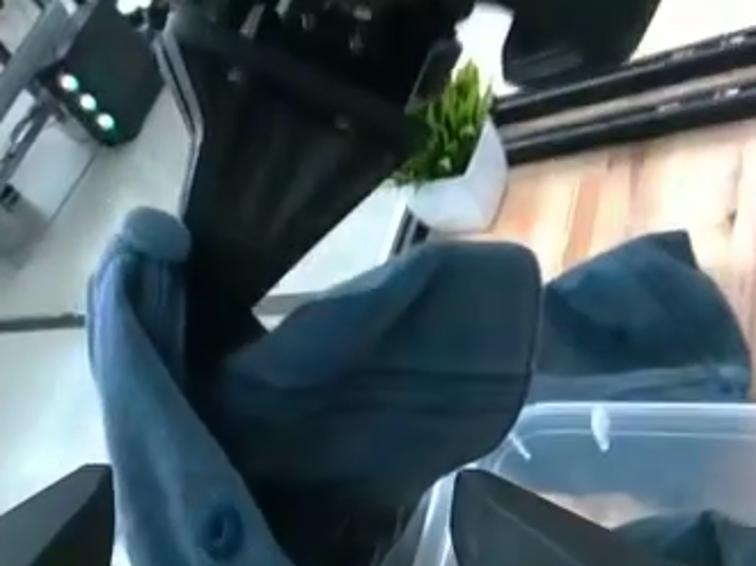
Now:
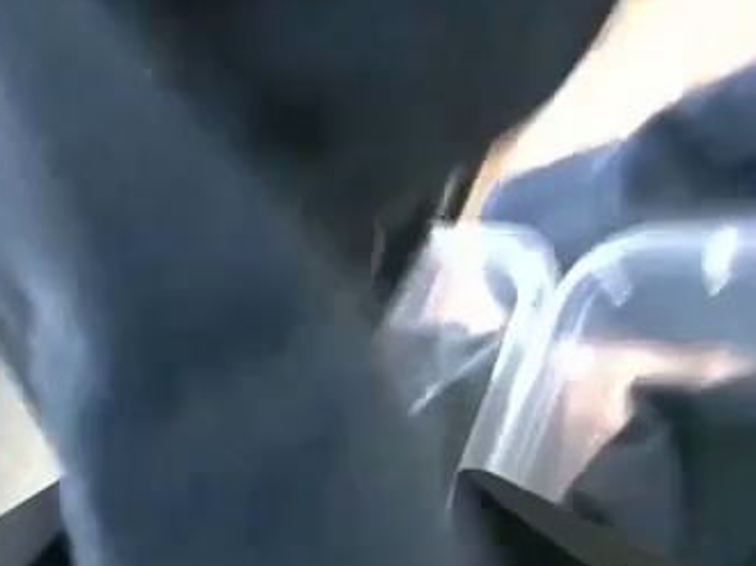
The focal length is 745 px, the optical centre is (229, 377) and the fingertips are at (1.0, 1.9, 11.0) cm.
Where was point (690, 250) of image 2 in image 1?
[579, 417]
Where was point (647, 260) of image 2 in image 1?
[545, 424]
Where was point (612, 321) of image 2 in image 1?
[522, 473]
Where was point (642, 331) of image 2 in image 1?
[547, 482]
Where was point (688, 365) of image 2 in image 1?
[589, 512]
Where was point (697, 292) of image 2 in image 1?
[589, 450]
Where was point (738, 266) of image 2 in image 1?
[618, 432]
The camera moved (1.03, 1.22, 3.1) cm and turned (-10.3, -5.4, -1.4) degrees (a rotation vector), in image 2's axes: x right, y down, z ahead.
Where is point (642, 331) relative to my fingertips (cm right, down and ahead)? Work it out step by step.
In image 1: (547, 482)
Lens distortion: small, but the shift is too small to rely on once the turn is undone
Depth by eye ~ 29.5 cm
Right of the camera ~ 16.5 cm
Down from the camera ~ -1.9 cm
Offset = (right, down, depth) - fingertips = (16.5, -1.9, 29.5) - (1.0, 1.9, 11.0) = (15.5, -3.8, 18.5) cm
Would the fingertips close on that exact spot? no
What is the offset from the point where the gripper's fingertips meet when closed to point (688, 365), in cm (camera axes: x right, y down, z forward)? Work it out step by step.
In image 1: (589, 512)
Lens distortion: small, but the shift is too small to rely on once the turn is undone
Depth by eye ~ 30.7 cm
Right of the camera ~ 19.1 cm
Down from the camera ~ -0.5 cm
Offset = (right, down, depth) - fingertips = (19.1, -0.5, 30.7) - (1.0, 1.9, 11.0) = (18.1, -2.4, 19.7) cm
Would the fingertips close on that exact spot? no
